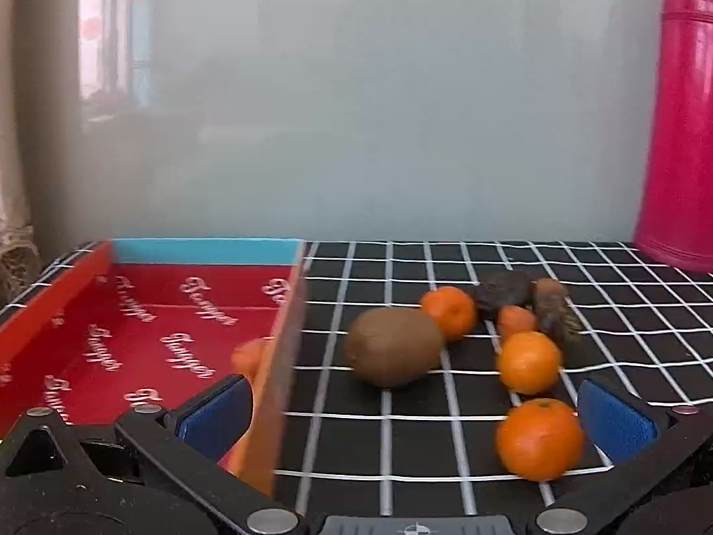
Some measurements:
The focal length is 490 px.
1. The kiwi at (x=390, y=345) less wide than 20 mm? Answer yes or no.
No
2. Between the kiwi at (x=390, y=345) and the pink thermos jug at (x=706, y=145), how far is it, in millimetres? A rough figure will do.
398
3. Given the orange fruit at (x=541, y=438) and the kiwi at (x=390, y=345), return the one closer to the camera.
orange fruit
